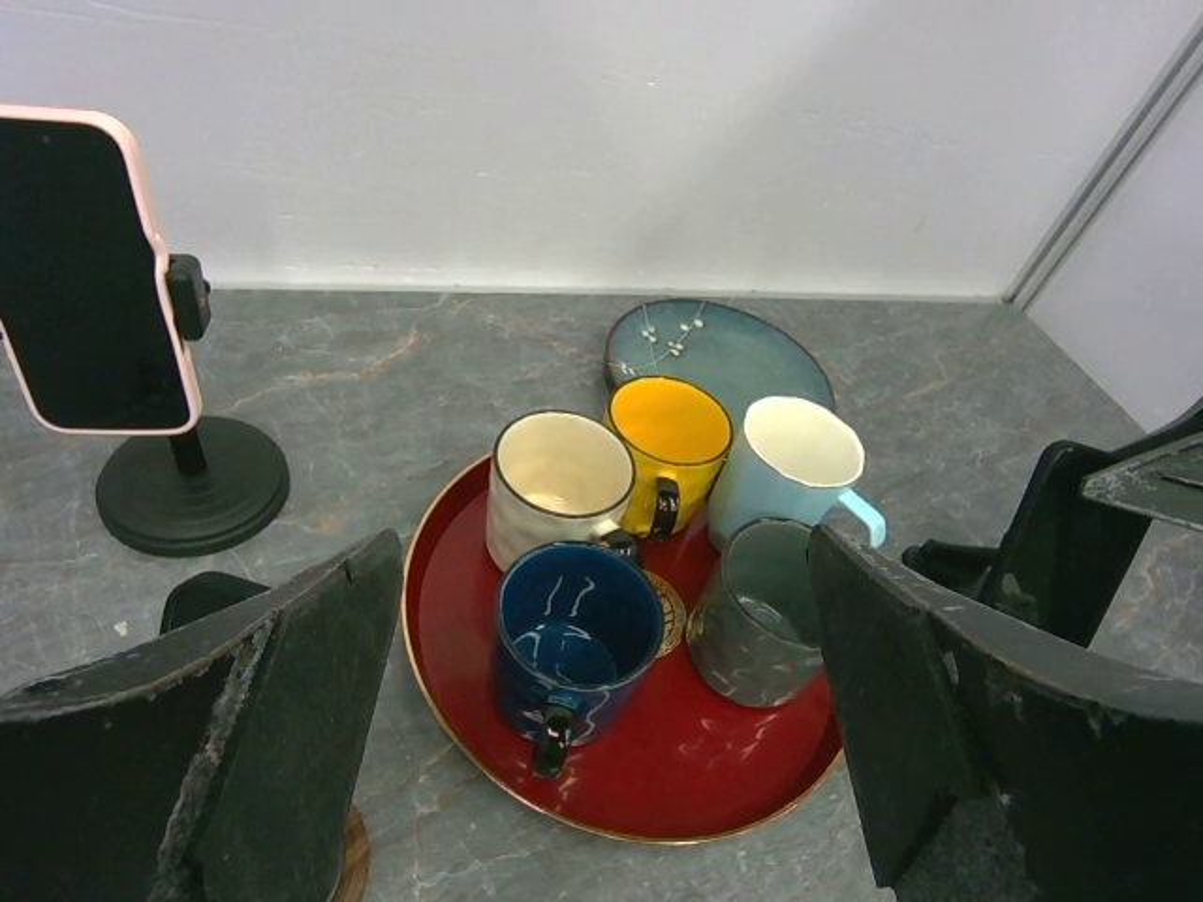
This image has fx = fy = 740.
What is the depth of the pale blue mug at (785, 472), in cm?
47.2
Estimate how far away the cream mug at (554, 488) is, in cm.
45.3
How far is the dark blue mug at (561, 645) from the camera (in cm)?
40.2
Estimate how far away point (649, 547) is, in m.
0.53
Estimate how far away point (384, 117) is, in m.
0.60
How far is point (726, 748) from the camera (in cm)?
43.7
